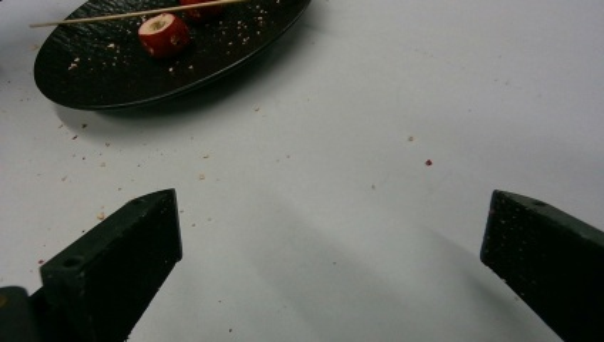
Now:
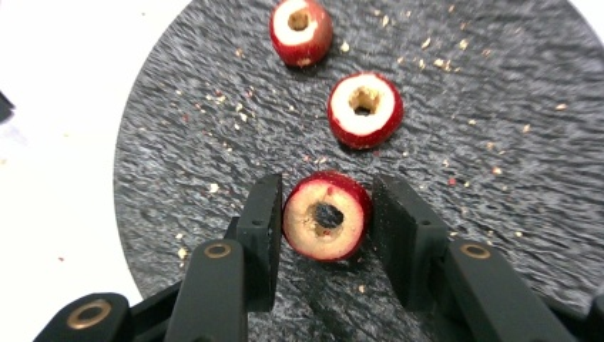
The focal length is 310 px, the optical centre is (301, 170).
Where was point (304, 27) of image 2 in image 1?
out of view
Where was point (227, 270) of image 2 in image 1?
on the gripper
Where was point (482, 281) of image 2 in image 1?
on the gripper
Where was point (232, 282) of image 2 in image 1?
on the gripper
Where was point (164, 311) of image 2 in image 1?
on the gripper
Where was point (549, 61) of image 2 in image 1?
out of view
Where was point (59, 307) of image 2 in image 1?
out of view
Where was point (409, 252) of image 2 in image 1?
on the gripper
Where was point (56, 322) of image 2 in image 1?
on the gripper
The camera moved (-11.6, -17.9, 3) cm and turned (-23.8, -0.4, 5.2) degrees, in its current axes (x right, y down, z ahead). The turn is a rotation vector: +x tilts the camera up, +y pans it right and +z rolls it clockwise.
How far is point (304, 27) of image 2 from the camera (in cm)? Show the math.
In image 1: out of view, so can't triangulate
Depth: about 13.8 cm
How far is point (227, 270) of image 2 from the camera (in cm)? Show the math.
In image 1: it moves with the camera, so can't triangulate
Depth: about 6.0 cm
